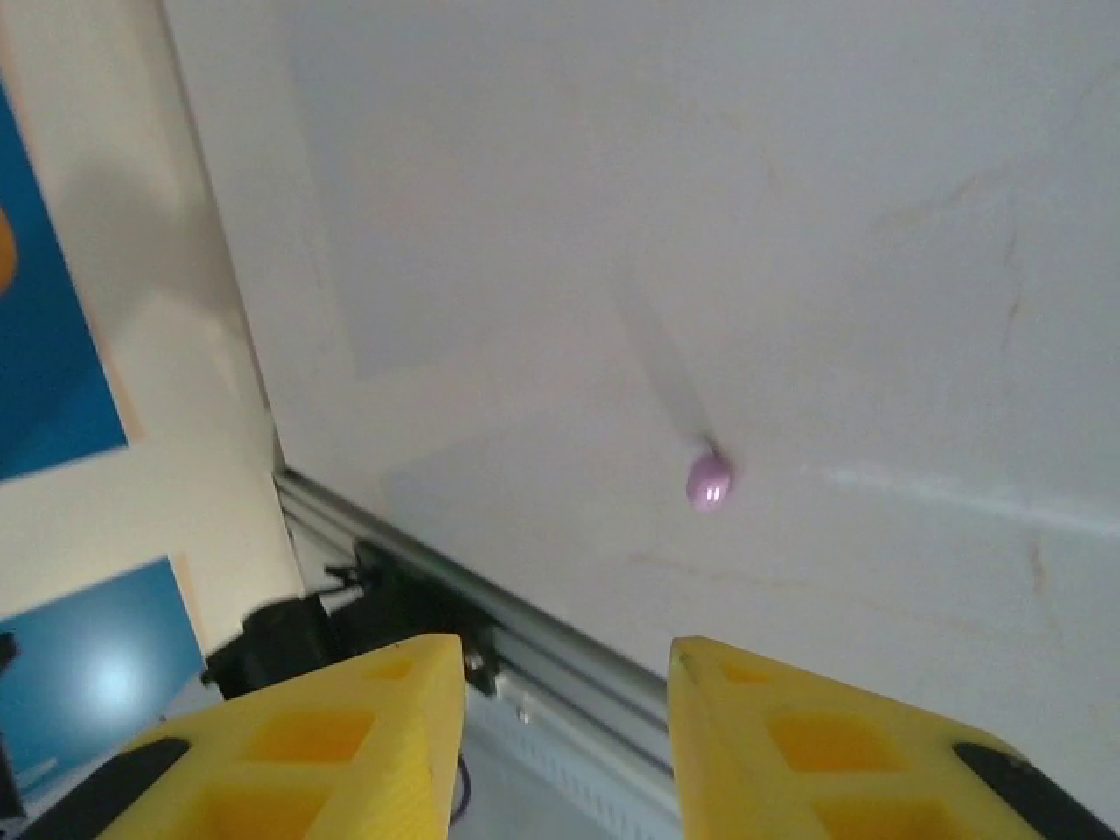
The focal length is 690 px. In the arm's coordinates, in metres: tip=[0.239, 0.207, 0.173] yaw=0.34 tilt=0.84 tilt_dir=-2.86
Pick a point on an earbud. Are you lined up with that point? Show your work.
Earbud: pixel (709, 482)
Spot straight below the gripper: (988, 384)
Gap right in the image ~ -0.082 m
Gap up in the image ~ -0.062 m
Image right, in the arm's axes = (cos(yaw), sin(yaw)) = (cos(0.34), sin(0.34)) = (0.943, 0.333)
Image up, in the arm's axes = (-sin(yaw), cos(yaw)) = (-0.333, 0.943)
Move = gap right * image right + gap up * image up = -0.082 * (0.943, 0.333) + (-0.062) * (-0.333, 0.943) = (-0.057, -0.086) m
Goal = tip + move = (0.239, 0.207) + (-0.057, -0.086) = (0.182, 0.121) m
Length of the move = sqrt((-0.057)**2 + (-0.086)**2) = 0.103 m
Lined up (within 0.02 m)? 0.103 >= 0.02, so no
